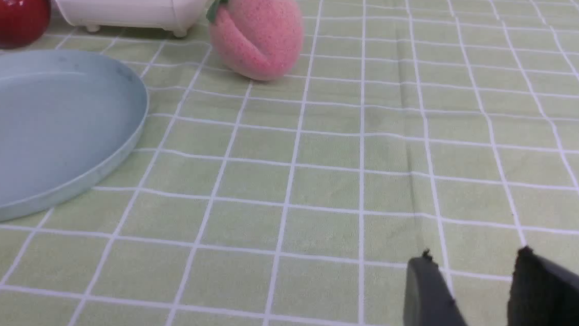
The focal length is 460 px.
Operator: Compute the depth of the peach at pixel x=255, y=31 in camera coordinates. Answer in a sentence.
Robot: The distance from the camera to the peach at pixel x=255, y=31 is 360 millimeters.
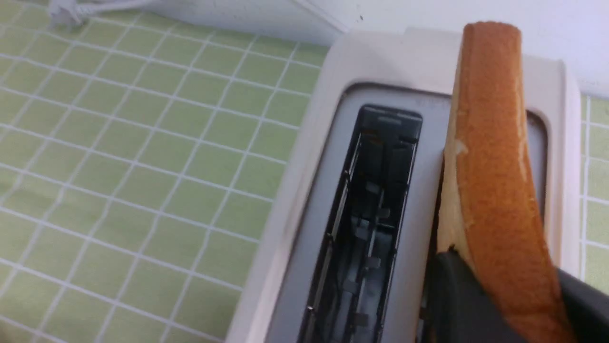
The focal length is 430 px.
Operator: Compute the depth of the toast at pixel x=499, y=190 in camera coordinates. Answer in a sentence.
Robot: The distance from the camera to the toast at pixel x=499, y=190 is 88 millimeters.
